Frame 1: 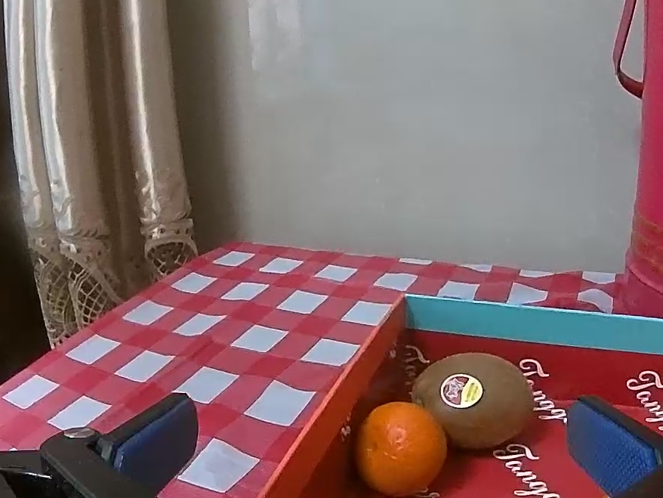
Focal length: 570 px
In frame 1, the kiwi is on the right.
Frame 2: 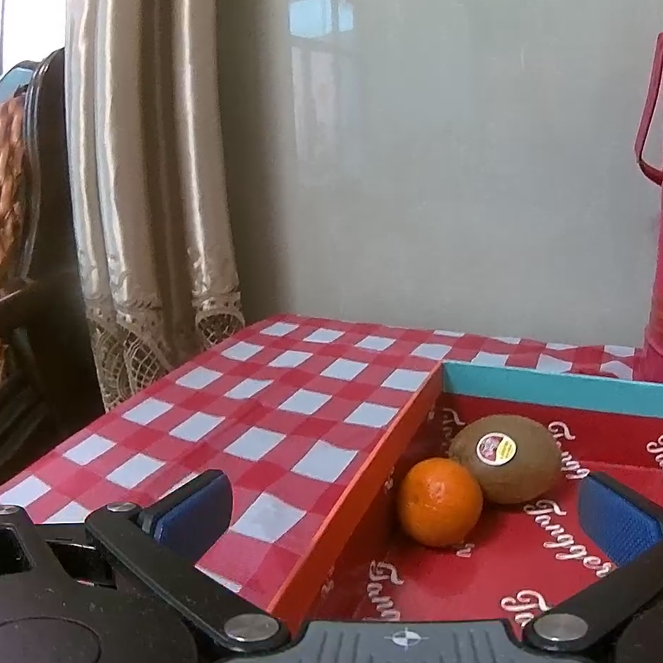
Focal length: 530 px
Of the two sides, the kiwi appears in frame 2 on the right.
